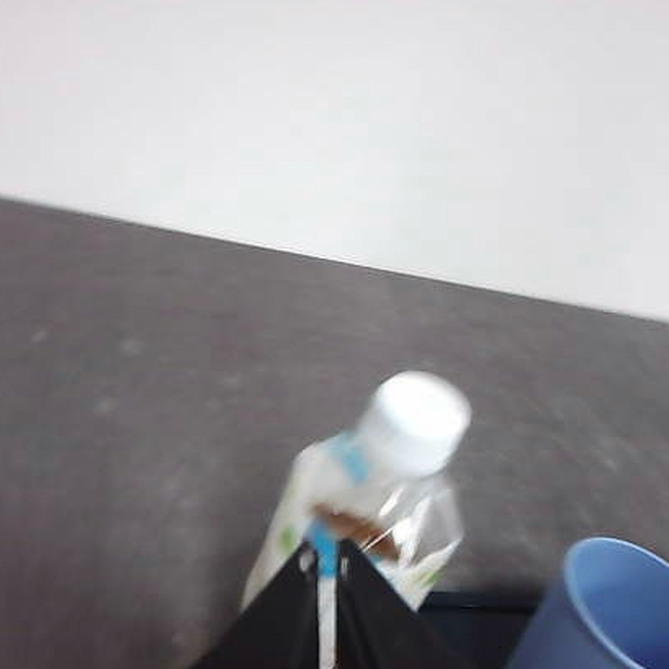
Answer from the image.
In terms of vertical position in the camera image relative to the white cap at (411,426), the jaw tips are further down.
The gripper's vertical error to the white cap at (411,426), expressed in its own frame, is 2.1 cm down.
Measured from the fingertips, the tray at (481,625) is 36.7 cm away.
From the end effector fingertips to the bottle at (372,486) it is 12.0 cm.
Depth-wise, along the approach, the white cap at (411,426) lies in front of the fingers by 10.5 cm.
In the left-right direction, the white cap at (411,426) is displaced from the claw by 2.5 cm to the right.
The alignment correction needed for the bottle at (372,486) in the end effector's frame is 1.3 cm to the right and 4.5 cm down.
